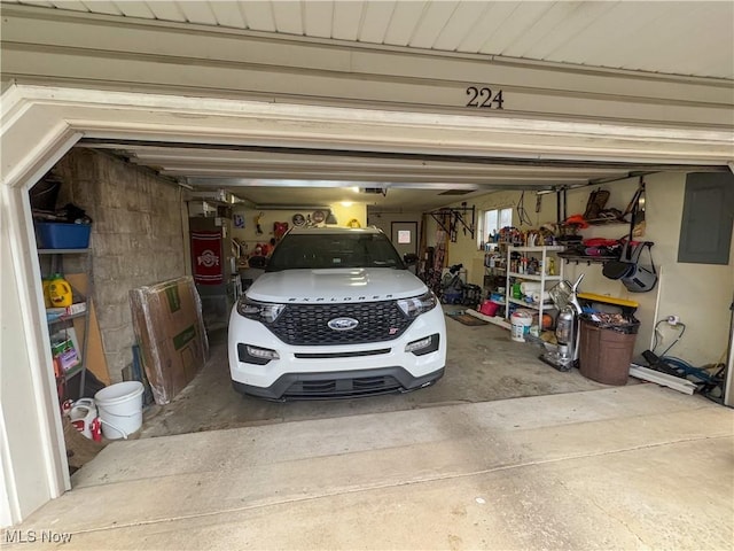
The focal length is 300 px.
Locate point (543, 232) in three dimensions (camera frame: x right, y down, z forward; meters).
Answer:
(2.74, -0.67, 4.72)

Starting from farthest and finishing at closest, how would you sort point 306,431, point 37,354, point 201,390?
1. point 201,390
2. point 306,431
3. point 37,354

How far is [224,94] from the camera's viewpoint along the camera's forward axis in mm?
1409

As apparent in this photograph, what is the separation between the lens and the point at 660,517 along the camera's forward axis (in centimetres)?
143

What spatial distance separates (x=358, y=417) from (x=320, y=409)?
35 cm

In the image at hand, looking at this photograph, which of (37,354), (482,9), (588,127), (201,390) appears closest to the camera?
(482,9)

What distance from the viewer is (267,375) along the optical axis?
7.04ft

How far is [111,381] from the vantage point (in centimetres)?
250

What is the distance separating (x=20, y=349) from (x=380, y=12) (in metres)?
2.24

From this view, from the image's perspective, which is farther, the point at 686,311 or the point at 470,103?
the point at 686,311

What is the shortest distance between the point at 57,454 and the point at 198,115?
1893 millimetres

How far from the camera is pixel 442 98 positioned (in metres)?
1.60

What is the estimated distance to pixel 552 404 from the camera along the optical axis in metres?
2.54

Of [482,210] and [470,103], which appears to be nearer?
[470,103]

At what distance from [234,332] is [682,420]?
340 centimetres

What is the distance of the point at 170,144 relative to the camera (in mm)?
2059

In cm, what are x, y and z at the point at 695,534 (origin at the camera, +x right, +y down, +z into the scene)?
(147, 115, 135)

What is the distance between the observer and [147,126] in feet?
4.78

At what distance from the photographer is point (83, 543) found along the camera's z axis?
1.32 metres

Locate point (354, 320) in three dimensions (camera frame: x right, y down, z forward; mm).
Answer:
(-87, 329, 2199)

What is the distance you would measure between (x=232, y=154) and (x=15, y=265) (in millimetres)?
1604

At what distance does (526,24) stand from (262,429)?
2807 mm

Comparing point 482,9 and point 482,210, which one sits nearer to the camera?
point 482,9
